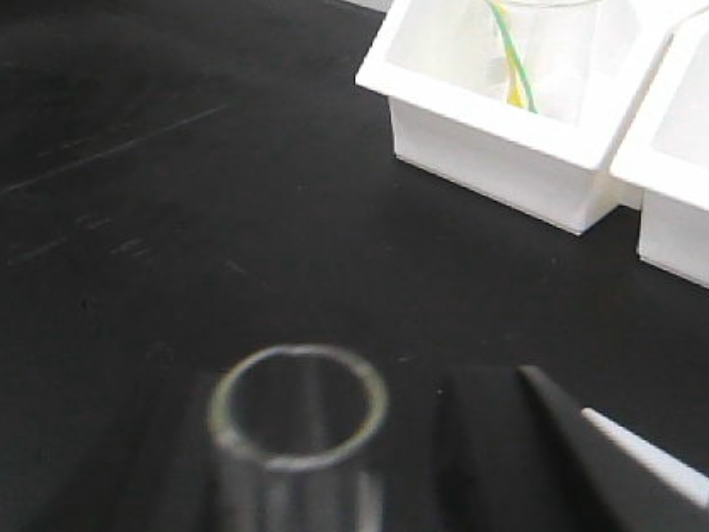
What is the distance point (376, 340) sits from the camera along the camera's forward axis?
414 mm

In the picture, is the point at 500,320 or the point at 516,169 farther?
the point at 516,169

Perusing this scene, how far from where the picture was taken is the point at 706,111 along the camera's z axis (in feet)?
1.40

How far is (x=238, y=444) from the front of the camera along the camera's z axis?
0.301ft

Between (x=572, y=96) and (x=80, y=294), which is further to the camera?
(x=572, y=96)

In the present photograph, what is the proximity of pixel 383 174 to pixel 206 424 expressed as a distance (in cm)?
47.1

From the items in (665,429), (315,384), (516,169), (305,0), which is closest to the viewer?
(315,384)

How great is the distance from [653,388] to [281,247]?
0.21 metres

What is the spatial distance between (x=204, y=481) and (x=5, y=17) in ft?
2.75

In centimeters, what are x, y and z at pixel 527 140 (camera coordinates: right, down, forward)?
(8.9, -6.5, 43.2)

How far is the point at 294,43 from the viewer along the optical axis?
75.7cm

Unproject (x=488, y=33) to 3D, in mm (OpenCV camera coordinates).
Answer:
(83, -144, 513)

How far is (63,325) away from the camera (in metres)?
0.42

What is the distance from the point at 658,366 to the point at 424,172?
20.6cm

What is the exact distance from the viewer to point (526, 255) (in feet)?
1.55

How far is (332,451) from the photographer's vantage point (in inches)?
3.84

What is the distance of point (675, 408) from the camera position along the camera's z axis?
38.0 cm

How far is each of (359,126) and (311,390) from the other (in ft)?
1.69

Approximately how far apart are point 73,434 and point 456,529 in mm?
293

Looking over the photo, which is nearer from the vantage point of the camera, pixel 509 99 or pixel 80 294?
pixel 80 294

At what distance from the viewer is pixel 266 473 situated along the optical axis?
9.0 centimetres

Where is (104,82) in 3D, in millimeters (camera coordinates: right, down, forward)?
(-207, -152, 686)

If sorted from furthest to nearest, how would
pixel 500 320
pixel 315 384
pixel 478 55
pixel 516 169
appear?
pixel 478 55 → pixel 516 169 → pixel 500 320 → pixel 315 384
